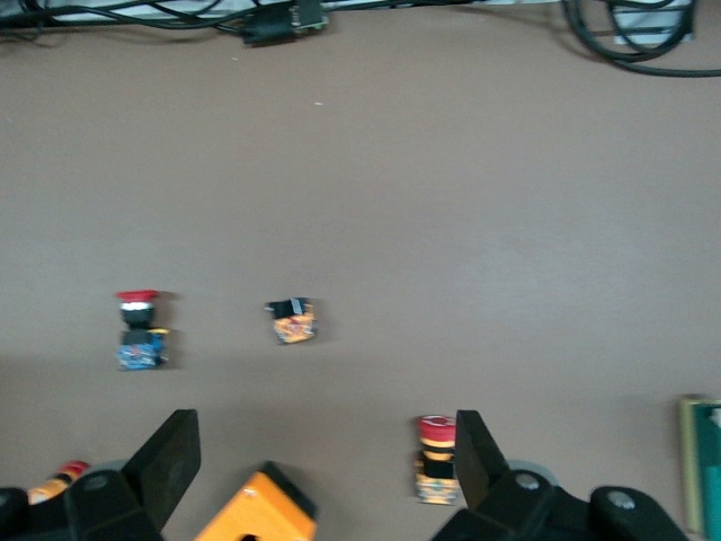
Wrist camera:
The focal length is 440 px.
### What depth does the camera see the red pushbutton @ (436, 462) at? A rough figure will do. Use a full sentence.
The red pushbutton @ (436, 462) is at a depth of 0.40 m.

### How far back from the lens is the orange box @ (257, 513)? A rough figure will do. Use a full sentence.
The scene depth at the orange box @ (257, 513) is 0.37 m.

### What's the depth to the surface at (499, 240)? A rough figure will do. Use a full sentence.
The depth of the surface at (499, 240) is 0.44 m.

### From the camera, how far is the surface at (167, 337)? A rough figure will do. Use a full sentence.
The camera sees the surface at (167, 337) at a depth of 0.45 m.

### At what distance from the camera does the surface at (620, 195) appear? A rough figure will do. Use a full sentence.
By my estimate, the surface at (620, 195) is 0.43 m from the camera.

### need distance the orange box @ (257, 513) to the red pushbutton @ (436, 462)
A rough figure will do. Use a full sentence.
Measured in 3D, the distance from the orange box @ (257, 513) to the red pushbutton @ (436, 462) is 0.16 m.

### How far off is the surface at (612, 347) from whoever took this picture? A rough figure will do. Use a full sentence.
The surface at (612, 347) lies at roughly 0.43 m from the camera.

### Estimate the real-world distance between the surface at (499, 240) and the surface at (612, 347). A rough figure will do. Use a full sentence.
The segment joining the surface at (499, 240) and the surface at (612, 347) has a length of 0.15 m.

